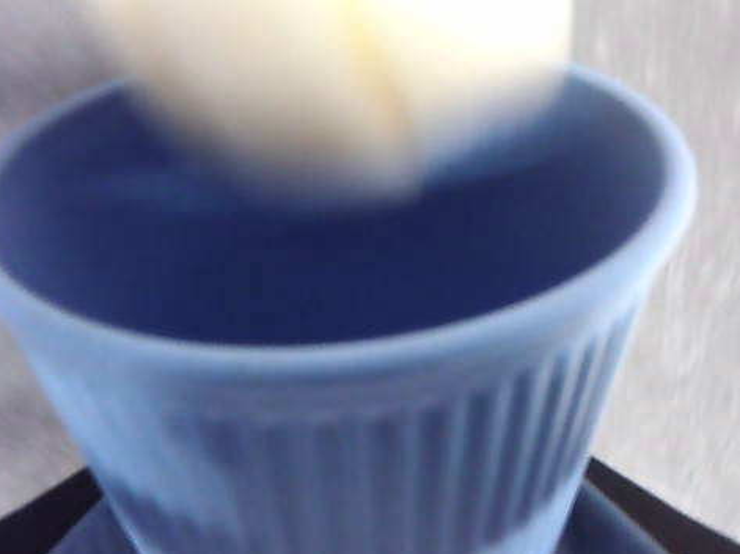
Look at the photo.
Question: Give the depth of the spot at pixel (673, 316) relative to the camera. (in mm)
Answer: 379 millimeters

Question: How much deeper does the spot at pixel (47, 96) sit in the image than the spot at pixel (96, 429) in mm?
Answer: 73 millimeters

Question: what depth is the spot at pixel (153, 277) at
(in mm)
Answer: 124 millimeters

